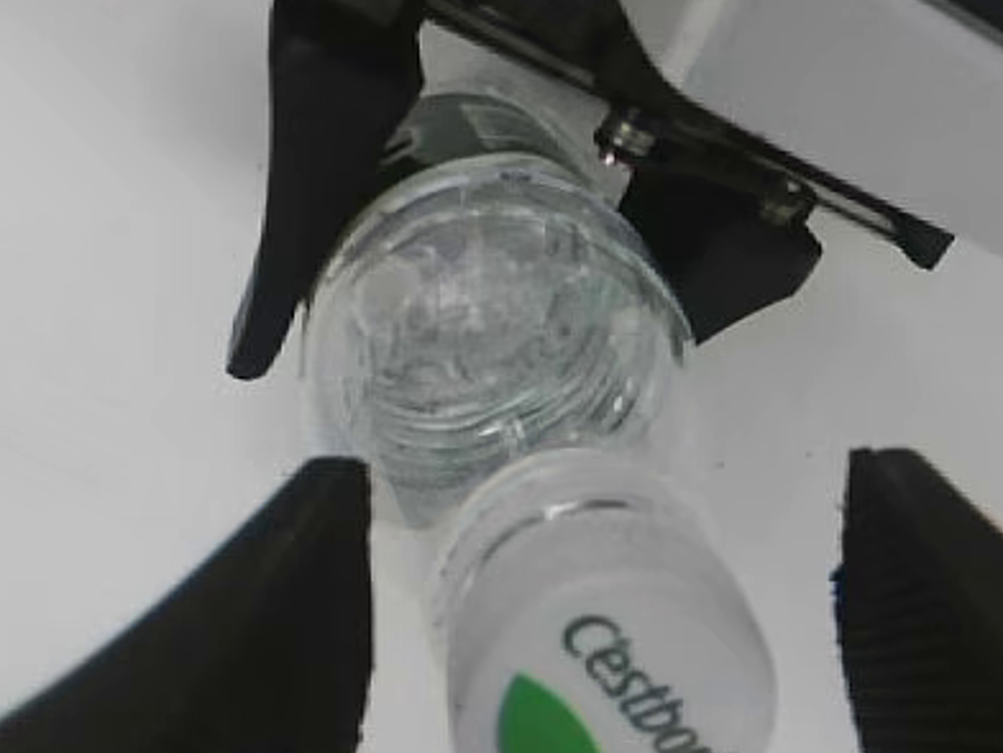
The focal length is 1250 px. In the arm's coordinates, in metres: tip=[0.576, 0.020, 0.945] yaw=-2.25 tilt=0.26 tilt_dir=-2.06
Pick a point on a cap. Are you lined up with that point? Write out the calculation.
Cap: pixel (600, 680)
Spot straight below the gripper: (602, 525)
Gap right in the picture ≈ -0.001 m
Gap up in the picture ≈ -0.014 m
Picture right, in the arm's axes = (cos(yaw), sin(yaw)) = (cos(-2.25), sin(-2.25)) = (-0.628, -0.778)
Picture up, in the arm's axes = (-sin(yaw), cos(yaw)) = (0.778, -0.628)
Move = gap right * picture right + gap up * picture up = -0.001 * (-0.628, -0.778) + (-0.014) * (0.778, -0.628) = (-0.010, 0.010) m
Target = tip + move = (0.576, 0.020) + (-0.010, 0.010) = (0.566, 0.030) m
Distance to move = sqrt((-0.010)^2 + 0.010^2) = 0.014 m
Lined up (within 0.02 m)? 0.014 < 0.02, so yes
